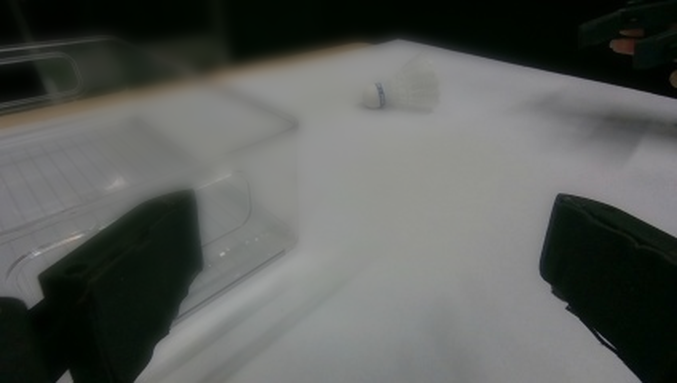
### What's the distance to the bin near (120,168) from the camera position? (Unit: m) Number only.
0.268

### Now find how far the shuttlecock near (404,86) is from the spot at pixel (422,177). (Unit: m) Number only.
0.155

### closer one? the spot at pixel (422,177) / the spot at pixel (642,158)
spot at pixel (422,177)

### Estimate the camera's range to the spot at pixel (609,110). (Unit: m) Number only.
0.420

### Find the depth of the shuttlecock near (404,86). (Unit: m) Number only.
0.388

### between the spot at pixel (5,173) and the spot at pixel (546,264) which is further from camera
spot at pixel (5,173)

